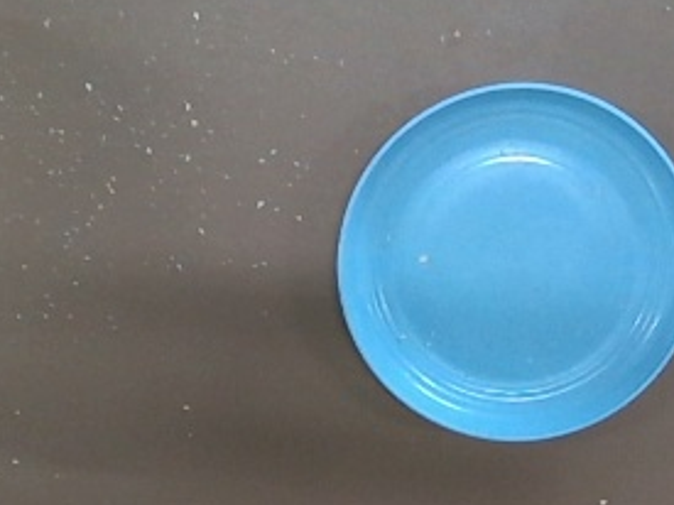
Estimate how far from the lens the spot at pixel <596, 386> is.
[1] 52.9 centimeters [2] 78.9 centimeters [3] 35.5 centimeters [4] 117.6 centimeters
1

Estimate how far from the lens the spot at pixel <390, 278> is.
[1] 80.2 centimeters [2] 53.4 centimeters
2

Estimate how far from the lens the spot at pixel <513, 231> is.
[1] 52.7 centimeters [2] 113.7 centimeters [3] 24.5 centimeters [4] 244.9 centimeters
1

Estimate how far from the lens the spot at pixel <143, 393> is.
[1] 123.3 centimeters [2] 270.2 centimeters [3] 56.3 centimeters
3

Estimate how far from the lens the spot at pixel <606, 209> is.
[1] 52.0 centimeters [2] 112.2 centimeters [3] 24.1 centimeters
1

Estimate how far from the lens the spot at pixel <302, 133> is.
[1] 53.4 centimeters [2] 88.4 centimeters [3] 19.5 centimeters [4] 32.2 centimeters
1

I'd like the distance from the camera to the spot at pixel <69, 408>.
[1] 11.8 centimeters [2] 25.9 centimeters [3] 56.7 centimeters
3

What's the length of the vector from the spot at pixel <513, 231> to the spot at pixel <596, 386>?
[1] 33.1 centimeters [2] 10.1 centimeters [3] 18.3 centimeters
2

